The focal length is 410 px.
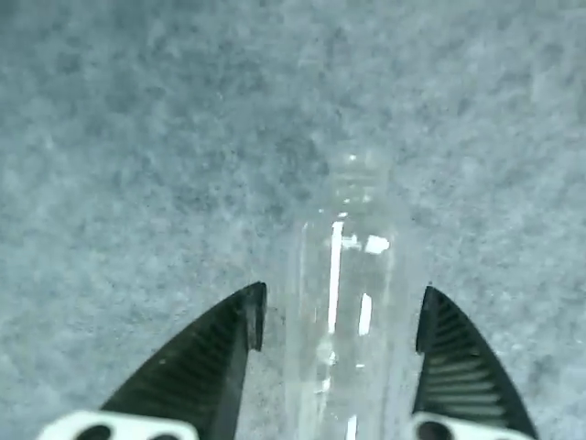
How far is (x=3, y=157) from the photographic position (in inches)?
5.59

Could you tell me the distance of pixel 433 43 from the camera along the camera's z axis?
0.416 ft

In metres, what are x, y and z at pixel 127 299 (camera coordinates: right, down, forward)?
(-0.069, 0.031, 0.163)

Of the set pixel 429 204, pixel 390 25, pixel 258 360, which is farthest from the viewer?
pixel 258 360

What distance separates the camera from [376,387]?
0.166 m

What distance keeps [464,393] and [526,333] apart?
0.337ft

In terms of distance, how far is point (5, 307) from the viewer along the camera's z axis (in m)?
0.165

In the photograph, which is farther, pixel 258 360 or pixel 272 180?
pixel 258 360

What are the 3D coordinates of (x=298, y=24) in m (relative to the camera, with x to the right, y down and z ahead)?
(-0.001, -0.059, 0.125)

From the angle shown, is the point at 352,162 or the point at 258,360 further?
the point at 258,360

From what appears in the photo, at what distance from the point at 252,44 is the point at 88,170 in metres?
0.071

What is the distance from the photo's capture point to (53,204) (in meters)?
0.148

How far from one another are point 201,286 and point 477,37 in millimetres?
128

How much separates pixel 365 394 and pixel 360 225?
0.236 ft

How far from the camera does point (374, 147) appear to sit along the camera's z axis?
0.139 metres

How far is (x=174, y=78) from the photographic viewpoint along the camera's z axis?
0.432 feet

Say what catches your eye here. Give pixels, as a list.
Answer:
- capless clear bottle (347, 258)

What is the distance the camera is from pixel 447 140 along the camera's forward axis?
0.137 metres
